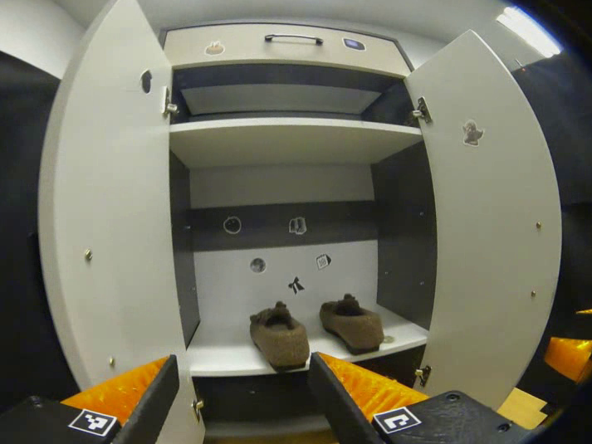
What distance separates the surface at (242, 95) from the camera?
The camera is separated from the surface at (242, 95) by 56cm.

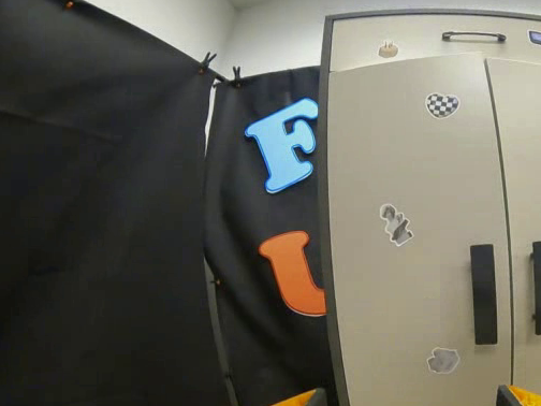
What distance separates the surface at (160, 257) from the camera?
The camera is separated from the surface at (160, 257) by 119cm.

